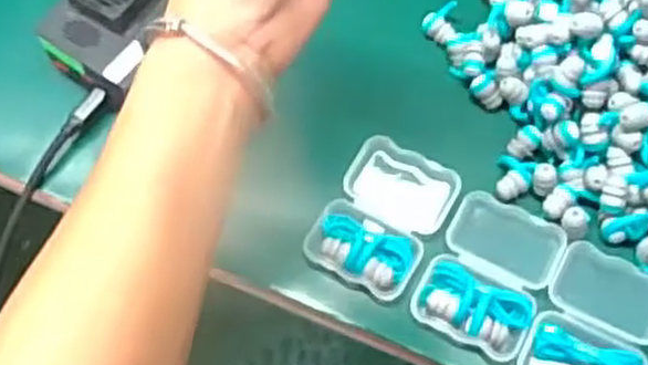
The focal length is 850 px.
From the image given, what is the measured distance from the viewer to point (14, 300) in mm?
316

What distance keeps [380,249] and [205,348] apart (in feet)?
2.476

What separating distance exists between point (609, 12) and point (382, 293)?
0.185 m

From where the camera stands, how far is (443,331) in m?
0.408

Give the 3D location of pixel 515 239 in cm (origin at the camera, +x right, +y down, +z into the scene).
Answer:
(9.8, 2.9, 43.3)

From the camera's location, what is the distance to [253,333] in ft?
3.767

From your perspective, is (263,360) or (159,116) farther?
(263,360)

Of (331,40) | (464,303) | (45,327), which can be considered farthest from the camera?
(331,40)

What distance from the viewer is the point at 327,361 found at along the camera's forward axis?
113.6cm

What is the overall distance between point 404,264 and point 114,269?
160mm

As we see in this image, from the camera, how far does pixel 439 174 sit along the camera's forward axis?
1.442 feet

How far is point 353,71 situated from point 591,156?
234 millimetres

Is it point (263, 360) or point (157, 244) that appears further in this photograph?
point (263, 360)

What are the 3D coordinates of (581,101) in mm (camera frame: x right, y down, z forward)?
(133, -42, 434)

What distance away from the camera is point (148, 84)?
0.328 metres

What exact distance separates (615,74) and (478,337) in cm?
15.4

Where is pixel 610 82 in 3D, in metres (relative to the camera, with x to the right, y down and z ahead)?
(0.149, -0.052, 0.435)

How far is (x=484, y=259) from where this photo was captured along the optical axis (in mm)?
424

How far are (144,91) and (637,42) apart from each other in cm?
24.5

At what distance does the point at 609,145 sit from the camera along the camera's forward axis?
0.432 meters

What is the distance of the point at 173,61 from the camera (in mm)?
324

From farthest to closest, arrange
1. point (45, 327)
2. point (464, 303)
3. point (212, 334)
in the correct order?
point (212, 334) → point (464, 303) → point (45, 327)
